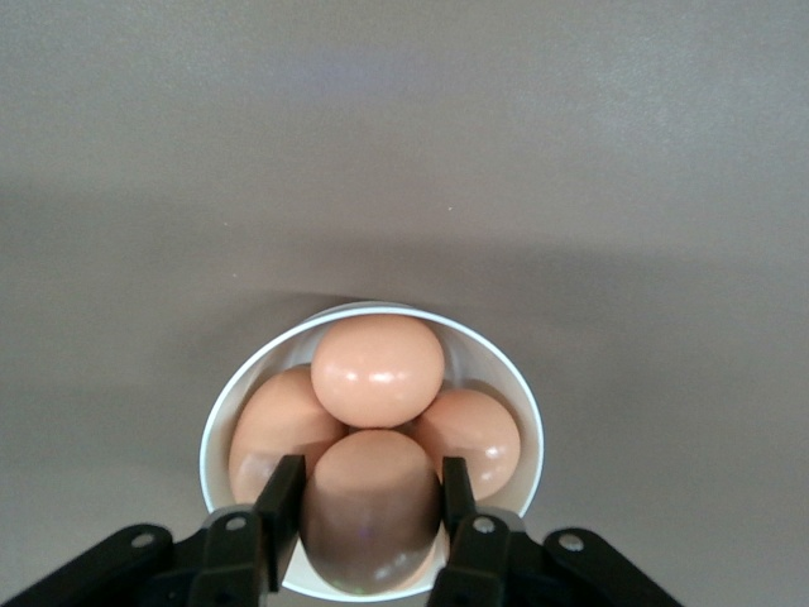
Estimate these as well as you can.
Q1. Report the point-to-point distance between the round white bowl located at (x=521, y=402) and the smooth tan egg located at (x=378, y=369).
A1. 59 mm.

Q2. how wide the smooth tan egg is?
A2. 44 mm.

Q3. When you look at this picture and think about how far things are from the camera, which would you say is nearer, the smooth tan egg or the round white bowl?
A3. The smooth tan egg.

